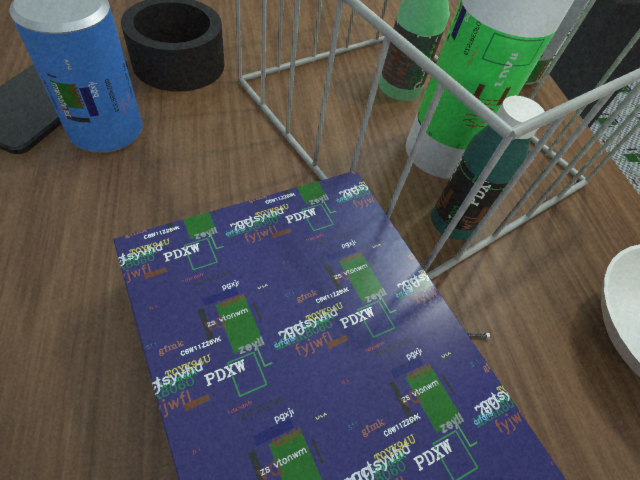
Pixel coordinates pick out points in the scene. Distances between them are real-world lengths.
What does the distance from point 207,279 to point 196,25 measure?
344mm

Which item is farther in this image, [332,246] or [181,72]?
[181,72]

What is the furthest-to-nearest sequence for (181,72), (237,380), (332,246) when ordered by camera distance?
1. (181,72)
2. (332,246)
3. (237,380)

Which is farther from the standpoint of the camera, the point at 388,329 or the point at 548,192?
the point at 548,192

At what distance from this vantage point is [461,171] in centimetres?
33.9

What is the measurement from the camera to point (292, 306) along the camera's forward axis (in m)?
0.268

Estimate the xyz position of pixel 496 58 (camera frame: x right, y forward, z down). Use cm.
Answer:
(13.3, 32.3, -13.7)

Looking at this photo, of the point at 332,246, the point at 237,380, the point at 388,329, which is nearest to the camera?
the point at 237,380

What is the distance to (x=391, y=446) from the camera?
0.229 metres

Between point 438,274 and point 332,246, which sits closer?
point 332,246

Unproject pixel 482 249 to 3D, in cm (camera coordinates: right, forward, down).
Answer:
(14.6, 38.5, 0.9)

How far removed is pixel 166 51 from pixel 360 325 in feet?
1.081

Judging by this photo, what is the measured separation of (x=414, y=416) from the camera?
0.240 m

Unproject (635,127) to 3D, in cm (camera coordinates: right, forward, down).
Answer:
(28.5, 38.6, -10.1)

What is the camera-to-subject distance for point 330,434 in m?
0.229

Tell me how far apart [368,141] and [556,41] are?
0.835ft

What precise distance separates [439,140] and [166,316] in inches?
11.16

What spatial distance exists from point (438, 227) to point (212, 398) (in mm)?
248

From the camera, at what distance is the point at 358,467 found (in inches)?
8.73

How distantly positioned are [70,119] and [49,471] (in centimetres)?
26.5

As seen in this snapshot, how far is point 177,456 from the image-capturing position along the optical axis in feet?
0.704

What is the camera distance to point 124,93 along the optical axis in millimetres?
364

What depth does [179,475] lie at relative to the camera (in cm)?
21.0
